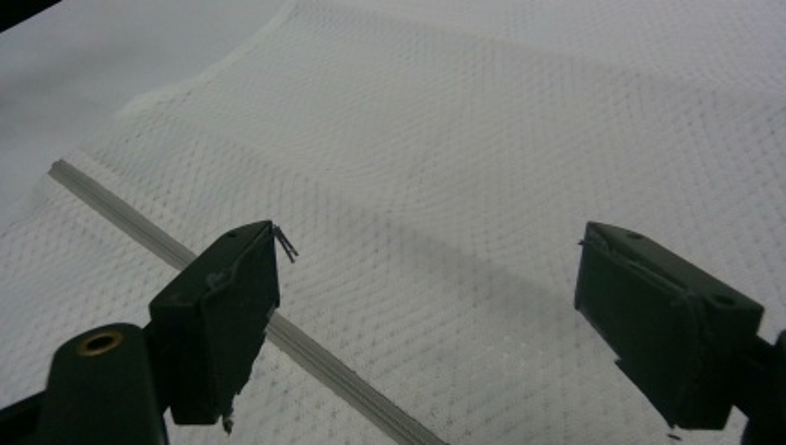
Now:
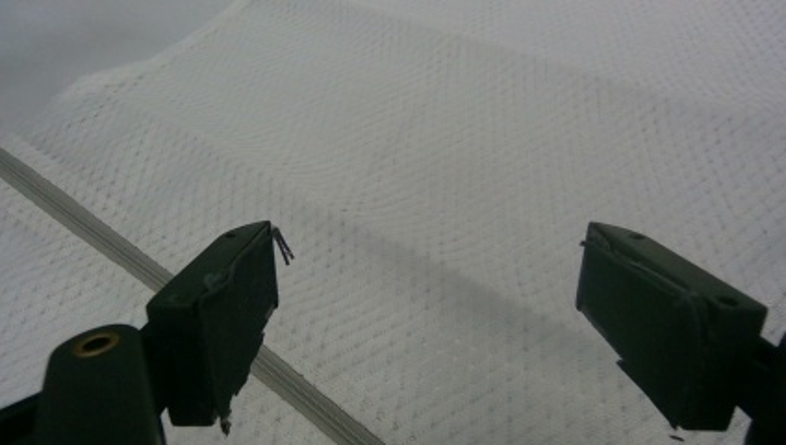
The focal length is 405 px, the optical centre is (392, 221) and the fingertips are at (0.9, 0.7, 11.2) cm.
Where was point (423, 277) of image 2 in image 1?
[470, 275]
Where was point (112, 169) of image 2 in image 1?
[167, 180]
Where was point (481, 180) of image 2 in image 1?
[522, 179]
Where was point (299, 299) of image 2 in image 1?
[348, 298]
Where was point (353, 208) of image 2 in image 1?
[397, 209]
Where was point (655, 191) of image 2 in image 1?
[705, 185]
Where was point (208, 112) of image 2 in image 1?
[253, 123]
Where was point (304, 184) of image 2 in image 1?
[349, 188]
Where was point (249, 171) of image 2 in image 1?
[295, 177]
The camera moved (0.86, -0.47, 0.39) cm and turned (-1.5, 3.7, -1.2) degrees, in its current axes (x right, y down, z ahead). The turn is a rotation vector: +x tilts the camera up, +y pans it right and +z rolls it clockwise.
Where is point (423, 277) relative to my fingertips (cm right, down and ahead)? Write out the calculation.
Same point in image 1: (470, 275)
Lens distortion: small
Corrected for the turn = (470, 275) rotated by (1.5, -3.7, 1.2) degrees = (442, 265)
Parallax in x = 442 − 423 = 19 px
Pixels from centre = 442 − 392 = 50 px
Depth = (focal length × move right − pixels from centre × move ahead) ÷ parallax = (405 × 0.86 − 50 × 0.39) ÷ 19 = (348.3 − 19.5) ÷ 19 = 328.8 ÷ 19 = 17.3 cm
Right of the camera = (x − centre x) × depth ÷ focal length = (423 − 392) × 17.3 ÷ 405 = 1.3 cm
Down from the camera = (y − centre y) × depth ÷ focal length = (277 − 221) × 17.3 ÷ 405 = 2.4 cm
Offset = (right, down, depth) − fingertips = (1.3, 2.4, 17.3) − (0.9, 0.7, 11.2) = (0.4, 1.7, 6.1) cm
Between the fingers? no
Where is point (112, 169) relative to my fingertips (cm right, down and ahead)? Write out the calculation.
Same point in image 1: (167, 180)
Lens distortion: small
Corrected for the turn = (167, 180) rotated by (1.5, -3.7, 1.2) degrees = (132, 162)
Parallax in x = 132 − 112 = 20 px
Pixels from centre = 132 − 392 = -260 px
Depth = (focal length × move right − pixels from centre × move ahead) ÷ parallax = (405 × 0.86 − (-260) × 0.39) ÷ 20 = (348.3 − (-101.4)) ÷ 20 = 449.7 ÷ 20 = 22.5 cm
Right of the camera ≈ -15.8 cm
Down from the camera ≈ -2.9 cm
Offset = (right, down, depth) − fingertips = (-15.8, -2.9, 22.5) − (0.9, 0.7, 11.2) = (-16.7, -3.6, 11.3) cm
Between the fingers? no
